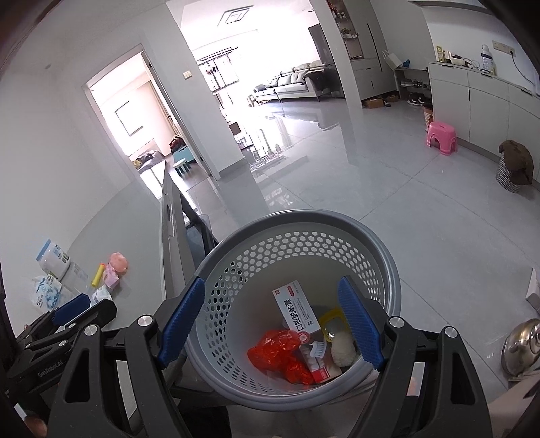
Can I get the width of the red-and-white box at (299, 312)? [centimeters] about 5.3 cm
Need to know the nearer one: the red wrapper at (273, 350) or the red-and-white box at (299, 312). the red wrapper
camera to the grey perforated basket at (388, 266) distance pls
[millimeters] about 189 mm
